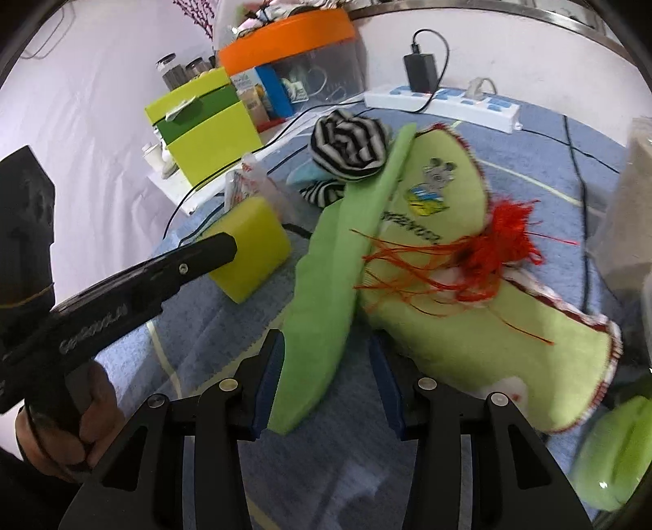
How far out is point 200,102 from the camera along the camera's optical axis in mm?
291

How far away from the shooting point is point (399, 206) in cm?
12.2

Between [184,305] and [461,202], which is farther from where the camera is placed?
[184,305]

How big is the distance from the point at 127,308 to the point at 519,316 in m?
0.166

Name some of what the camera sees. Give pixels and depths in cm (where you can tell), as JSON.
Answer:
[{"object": "green cloth", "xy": [326, 293]}, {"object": "embroidered green towel", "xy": [469, 318], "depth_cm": 9.6}]

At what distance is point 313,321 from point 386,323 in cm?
4.6

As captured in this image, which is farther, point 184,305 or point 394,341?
point 184,305

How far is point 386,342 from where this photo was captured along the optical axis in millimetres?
101

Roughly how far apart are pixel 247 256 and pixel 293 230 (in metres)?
0.063

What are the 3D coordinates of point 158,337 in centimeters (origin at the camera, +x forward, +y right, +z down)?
(17.9, -14.4, 5.5)

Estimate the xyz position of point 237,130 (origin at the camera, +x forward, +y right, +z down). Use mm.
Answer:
(345, -141, -234)

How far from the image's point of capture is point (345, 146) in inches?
5.93

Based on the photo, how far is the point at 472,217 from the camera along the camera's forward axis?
113 mm

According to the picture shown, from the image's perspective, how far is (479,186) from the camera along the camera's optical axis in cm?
11.2

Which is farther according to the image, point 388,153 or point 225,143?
point 225,143

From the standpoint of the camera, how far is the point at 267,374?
0.085 m

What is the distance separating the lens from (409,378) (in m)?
0.079

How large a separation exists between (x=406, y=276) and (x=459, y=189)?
0.191 feet
